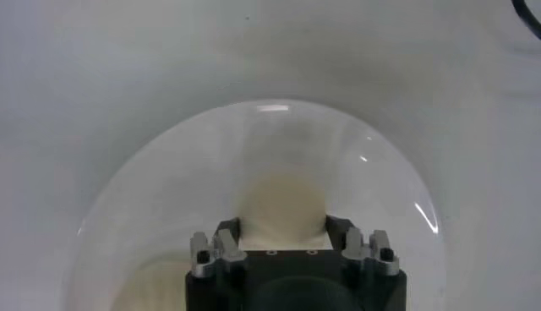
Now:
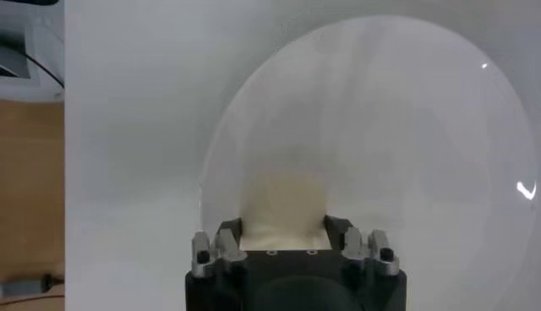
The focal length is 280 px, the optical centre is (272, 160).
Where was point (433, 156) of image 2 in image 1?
hidden
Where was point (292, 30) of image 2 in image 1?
[186, 108]
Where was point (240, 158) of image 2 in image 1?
[121, 245]
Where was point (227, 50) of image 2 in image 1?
[113, 128]
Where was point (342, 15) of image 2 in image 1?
[243, 92]
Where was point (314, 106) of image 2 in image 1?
[208, 188]
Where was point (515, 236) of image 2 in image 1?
out of view
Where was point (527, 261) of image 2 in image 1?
out of view
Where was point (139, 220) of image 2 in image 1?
out of view
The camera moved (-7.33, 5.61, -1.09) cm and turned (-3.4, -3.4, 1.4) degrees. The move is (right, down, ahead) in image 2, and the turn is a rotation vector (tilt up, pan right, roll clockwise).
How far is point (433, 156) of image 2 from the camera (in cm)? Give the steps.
Match in image 1: hidden, so can't triangulate
Estimated depth ≈ 26.5 cm
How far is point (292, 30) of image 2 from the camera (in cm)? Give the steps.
Match in image 1: (186, 108)
Lens distortion: small
Without the rotation = (186, 108) rotated by (3.4, 3.4, -1.4) degrees = (201, 94)
Disparity in x = 201 - 292 = -91 px
Pixels from centre = 201 - 272 = -71 px
Depth = (focal length × move right - pixels from centre × move ahead) / disparity = (280 × (-7.33) - (-71) × (-1.09)) / (-91) = (-2052.4 - 77.39) / (-91) = -2129.79 / (-91) = 23.4 cm
